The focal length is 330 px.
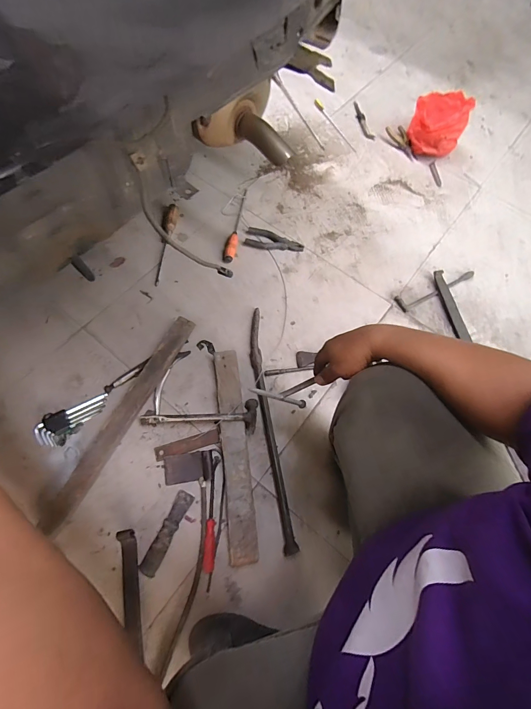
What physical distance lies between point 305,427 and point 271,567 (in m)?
0.29

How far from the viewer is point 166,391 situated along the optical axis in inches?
31.52

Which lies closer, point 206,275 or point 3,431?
point 3,431

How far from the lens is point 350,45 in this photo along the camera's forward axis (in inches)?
51.22

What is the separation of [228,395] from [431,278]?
2.181 ft

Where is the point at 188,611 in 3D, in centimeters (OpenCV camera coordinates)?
(-14.6, 48.9, 64.0)

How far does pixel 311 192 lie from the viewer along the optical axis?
1055 mm

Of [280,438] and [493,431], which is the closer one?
[493,431]

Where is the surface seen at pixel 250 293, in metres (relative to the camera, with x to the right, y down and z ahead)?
(-0.041, -0.172, 0.918)

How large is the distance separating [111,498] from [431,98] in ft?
4.89

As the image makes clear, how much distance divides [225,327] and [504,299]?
0.79 m

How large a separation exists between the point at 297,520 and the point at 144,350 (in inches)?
21.17

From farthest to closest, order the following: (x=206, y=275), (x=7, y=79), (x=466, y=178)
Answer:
(x=466, y=178), (x=206, y=275), (x=7, y=79)

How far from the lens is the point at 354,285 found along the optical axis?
0.93 metres

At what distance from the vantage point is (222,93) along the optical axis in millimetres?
517

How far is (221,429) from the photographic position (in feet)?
2.44

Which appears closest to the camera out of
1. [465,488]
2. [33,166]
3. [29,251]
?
[33,166]

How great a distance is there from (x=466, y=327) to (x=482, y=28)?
148.3cm

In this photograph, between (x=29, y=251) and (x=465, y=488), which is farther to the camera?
(x=29, y=251)

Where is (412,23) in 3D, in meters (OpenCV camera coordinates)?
(0.638, -1.437, 1.398)

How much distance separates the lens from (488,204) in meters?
1.05

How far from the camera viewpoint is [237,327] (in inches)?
34.68

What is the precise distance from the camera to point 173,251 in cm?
95.2
